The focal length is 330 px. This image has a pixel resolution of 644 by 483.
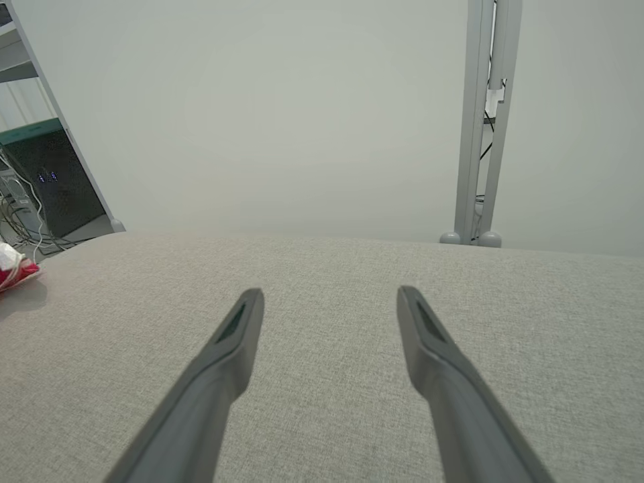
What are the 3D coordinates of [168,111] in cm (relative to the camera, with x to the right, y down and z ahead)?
(-34.8, -29.3, 76.9)

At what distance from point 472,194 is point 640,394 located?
0.48 meters

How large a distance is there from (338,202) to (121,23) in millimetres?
581

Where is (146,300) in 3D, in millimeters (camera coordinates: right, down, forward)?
(-183, 61, 339)

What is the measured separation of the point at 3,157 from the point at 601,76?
188.9 cm

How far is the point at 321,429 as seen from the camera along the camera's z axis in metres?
0.18

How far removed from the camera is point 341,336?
250 millimetres

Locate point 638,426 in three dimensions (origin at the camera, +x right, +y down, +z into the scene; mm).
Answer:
(169, 99, 160)

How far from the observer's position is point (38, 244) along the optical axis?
58.03 inches

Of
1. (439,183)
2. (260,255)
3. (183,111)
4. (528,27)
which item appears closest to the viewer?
(260,255)

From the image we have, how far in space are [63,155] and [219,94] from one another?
1.30 metres

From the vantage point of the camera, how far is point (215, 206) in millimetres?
854

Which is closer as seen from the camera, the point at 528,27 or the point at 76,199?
the point at 528,27

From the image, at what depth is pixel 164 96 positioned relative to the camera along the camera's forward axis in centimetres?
75.6

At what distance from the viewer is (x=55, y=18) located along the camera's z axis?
0.75m

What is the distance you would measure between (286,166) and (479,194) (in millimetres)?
392

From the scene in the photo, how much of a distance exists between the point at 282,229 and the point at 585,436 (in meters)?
0.70

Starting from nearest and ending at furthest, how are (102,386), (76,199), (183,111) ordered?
(102,386)
(183,111)
(76,199)

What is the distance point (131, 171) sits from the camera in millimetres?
900

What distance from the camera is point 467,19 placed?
503 mm

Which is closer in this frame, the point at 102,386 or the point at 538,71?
the point at 102,386

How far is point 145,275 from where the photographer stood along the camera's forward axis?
15.51 inches

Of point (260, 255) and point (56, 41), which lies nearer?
point (260, 255)
